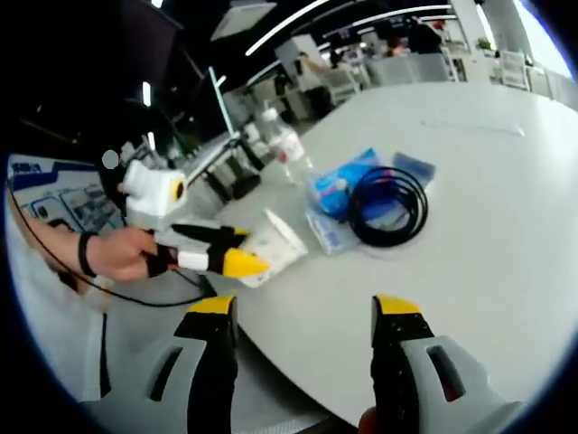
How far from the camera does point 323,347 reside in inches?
6.42

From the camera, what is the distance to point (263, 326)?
0.212 m

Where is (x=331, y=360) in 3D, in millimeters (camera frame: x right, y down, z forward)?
(34, 149, 148)

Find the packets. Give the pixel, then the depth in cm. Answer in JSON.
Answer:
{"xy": [339, 195], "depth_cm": 28.9}

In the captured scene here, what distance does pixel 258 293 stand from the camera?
0.257 metres

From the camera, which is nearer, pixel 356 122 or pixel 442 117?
pixel 442 117

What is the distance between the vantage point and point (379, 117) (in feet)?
1.672

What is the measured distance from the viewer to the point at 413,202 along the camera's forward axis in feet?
0.729

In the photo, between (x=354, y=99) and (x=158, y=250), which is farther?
(x=354, y=99)

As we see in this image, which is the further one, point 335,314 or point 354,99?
point 354,99

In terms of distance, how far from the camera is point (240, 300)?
0.855 ft

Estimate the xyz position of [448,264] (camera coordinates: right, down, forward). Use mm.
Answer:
(165, 57, 157)

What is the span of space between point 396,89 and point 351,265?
89.5cm

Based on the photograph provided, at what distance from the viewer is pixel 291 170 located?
1.306 ft

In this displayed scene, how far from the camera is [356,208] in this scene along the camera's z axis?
25.1 centimetres

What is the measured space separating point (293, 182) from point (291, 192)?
26mm

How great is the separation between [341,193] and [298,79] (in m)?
3.425

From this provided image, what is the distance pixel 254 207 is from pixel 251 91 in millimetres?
5057

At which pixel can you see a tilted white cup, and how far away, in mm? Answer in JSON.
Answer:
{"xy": [272, 247], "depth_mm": 206}

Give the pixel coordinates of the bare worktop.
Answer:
(487, 235)
